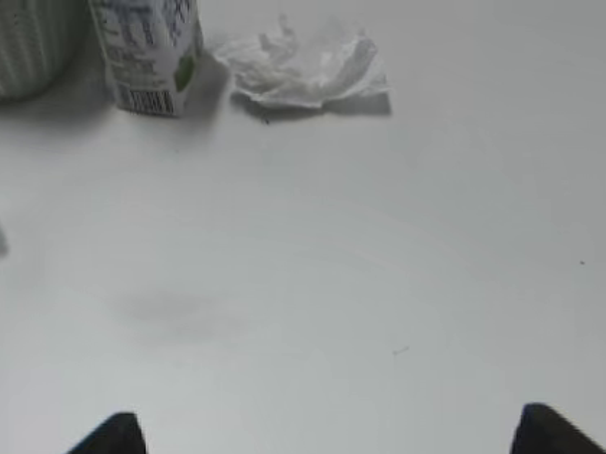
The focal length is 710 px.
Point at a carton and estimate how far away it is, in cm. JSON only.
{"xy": [142, 58], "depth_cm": 39.2}
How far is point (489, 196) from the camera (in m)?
0.416
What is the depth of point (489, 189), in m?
0.419
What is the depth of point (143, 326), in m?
0.359
